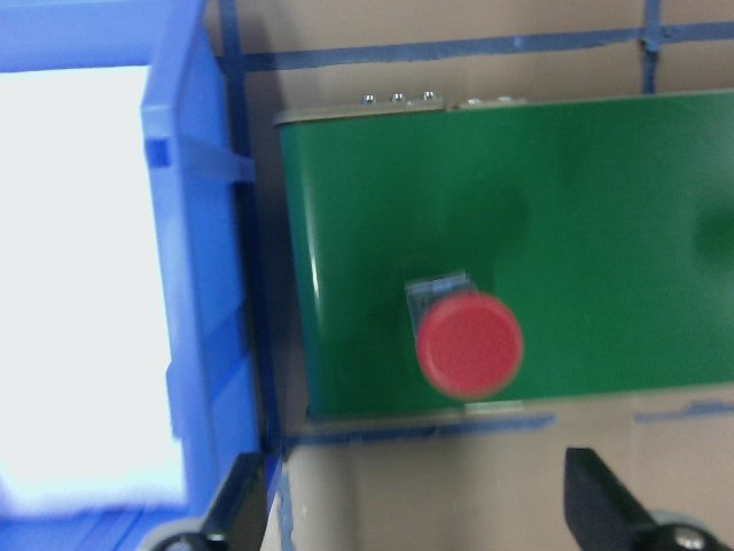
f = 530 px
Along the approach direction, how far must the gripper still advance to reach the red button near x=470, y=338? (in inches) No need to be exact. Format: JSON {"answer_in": 2}
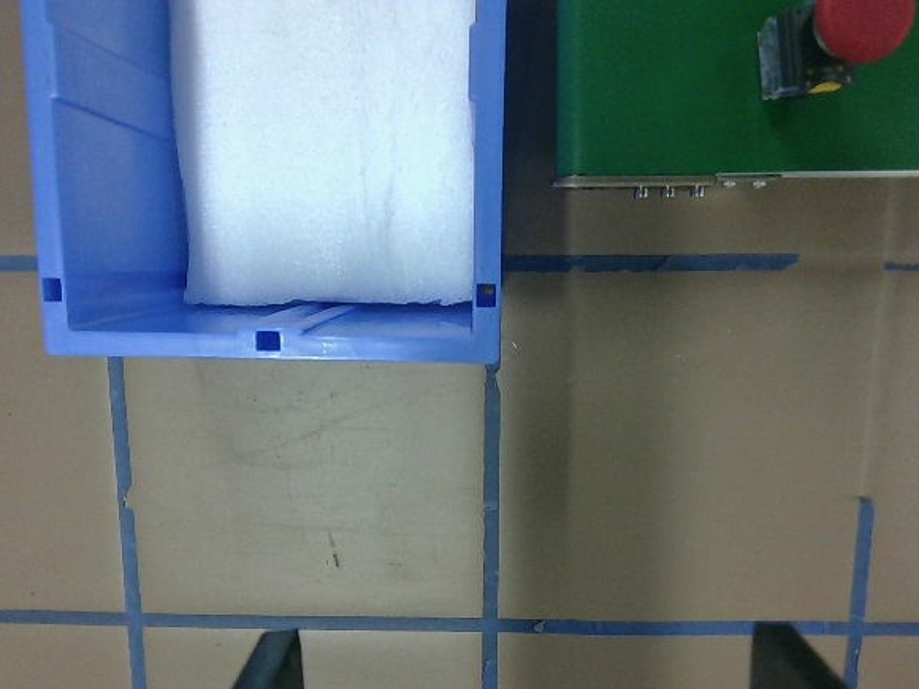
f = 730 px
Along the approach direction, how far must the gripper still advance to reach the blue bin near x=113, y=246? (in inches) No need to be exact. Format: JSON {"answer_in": 8}
